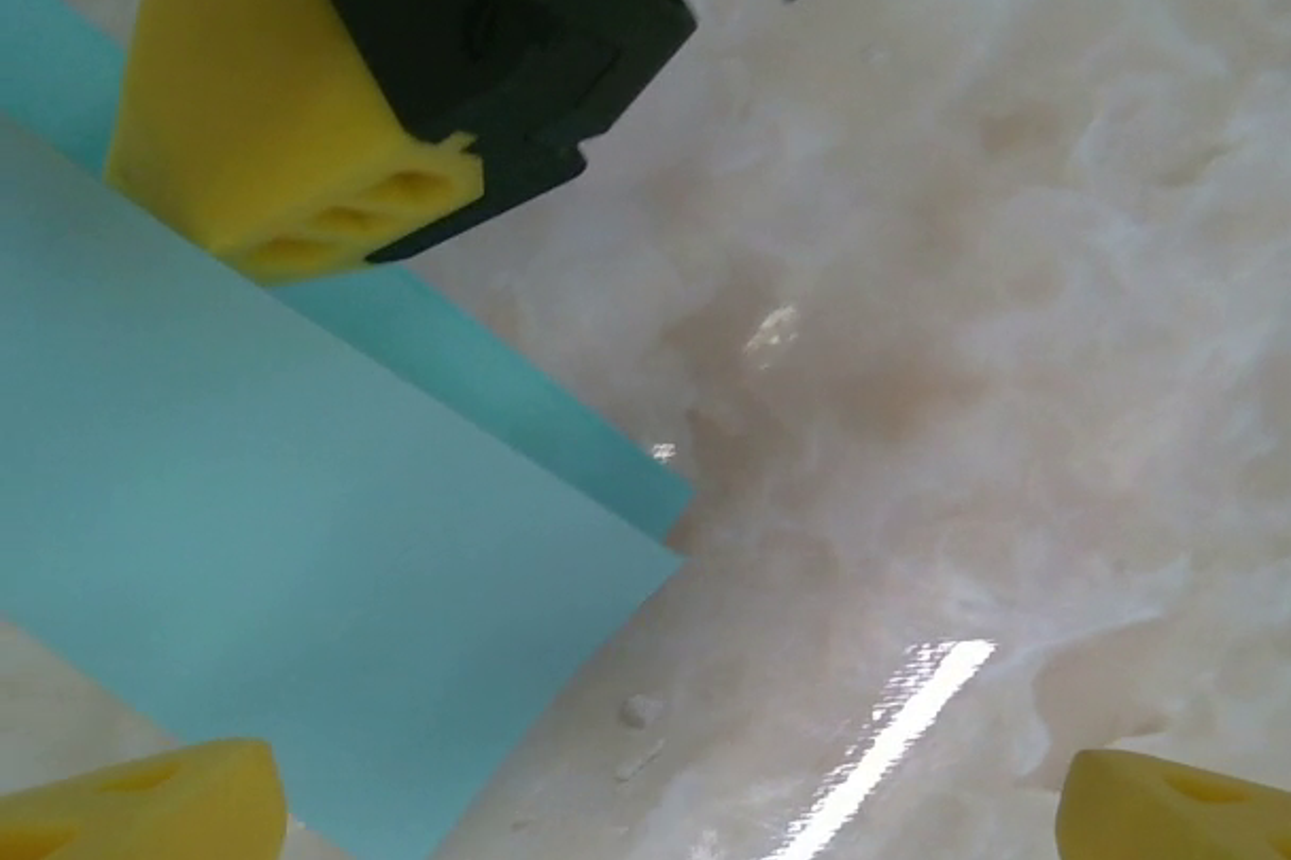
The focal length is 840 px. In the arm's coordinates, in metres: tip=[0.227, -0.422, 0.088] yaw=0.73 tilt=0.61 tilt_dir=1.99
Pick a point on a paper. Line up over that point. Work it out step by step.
Paper: at (58, 69)
Going straight down, the gripper lands at: (593, 700)
Offset right in the picture ≈ -0.104 m
Offset up in the picture ≈ 0.119 m
Picture right, in the arm's axes = (cos(yaw), sin(yaw)) = (cos(0.73), sin(0.73)) = (0.745, 0.667)
Picture up, in the arm's axes = (-sin(yaw), cos(yaw)) = (-0.667, 0.745)
Move = offset right * picture right + offset up * picture up = -0.104 * (0.745, 0.667) + 0.119 * (-0.667, 0.745) = (-0.157, 0.019) m
Goal = tip + move = (0.227, -0.422) + (-0.157, 0.019) = (0.070, -0.403) m
Length of the move = sqrt((-0.157)^2 + 0.019^2) = 0.158 m
Already lined up (within 0.02 m)? 0.158 >= 0.02, so no
